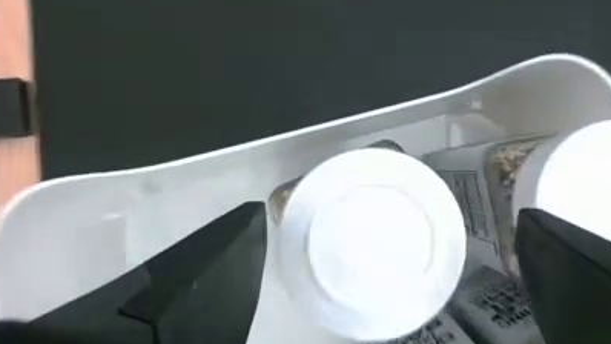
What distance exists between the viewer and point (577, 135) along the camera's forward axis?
116 mm

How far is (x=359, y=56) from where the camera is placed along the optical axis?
0.23m

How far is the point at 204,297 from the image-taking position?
73mm

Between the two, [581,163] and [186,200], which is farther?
[186,200]

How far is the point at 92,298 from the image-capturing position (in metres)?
0.07

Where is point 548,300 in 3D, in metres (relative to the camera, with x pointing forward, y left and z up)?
(0.091, -0.045, -0.024)

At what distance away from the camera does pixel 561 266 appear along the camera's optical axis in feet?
0.28

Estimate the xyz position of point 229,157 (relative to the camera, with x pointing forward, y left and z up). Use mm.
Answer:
(212, 31, 7)

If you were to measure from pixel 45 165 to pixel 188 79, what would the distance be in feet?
0.24

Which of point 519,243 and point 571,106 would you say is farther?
point 571,106

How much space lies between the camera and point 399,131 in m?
0.23

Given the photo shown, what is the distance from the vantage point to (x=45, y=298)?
181 millimetres

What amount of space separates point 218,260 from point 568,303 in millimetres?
60

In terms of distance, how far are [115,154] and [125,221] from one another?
0.101 feet

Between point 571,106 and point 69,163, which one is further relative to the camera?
point 69,163

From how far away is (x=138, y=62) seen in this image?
232 mm

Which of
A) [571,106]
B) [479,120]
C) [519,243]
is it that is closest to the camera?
[519,243]

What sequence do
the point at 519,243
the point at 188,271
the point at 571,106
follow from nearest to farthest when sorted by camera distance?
the point at 188,271
the point at 519,243
the point at 571,106

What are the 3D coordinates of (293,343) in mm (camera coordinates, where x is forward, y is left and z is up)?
(230, 4, -76)

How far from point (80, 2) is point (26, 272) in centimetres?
12.5

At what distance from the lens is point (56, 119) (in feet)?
0.77

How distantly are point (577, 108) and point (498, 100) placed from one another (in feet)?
0.17

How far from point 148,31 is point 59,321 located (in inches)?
7.67
